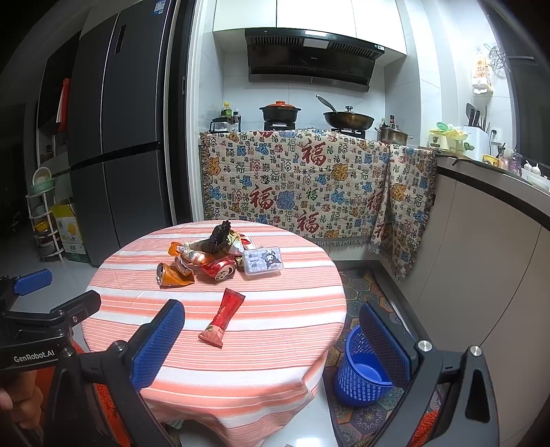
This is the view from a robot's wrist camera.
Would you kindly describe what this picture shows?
The picture shows a kitchen in which a robotic or hand-held gripper faces a cloth-covered table bearing assorted packaging, with a cooking area behind it.
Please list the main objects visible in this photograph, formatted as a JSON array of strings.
["table", "striped tablecloth", "refrigerator", "range hood", "wok", "pot", "patterned cloth", "basket", "floor mat", "red wrapper", "crumpled packaging", "countertop", "gripper"]
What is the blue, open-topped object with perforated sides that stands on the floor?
It is a plastic basket.
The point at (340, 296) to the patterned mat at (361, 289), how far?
0.751 m
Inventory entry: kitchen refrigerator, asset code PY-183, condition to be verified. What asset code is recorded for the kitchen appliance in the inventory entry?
The recorded asset code is PY-183.
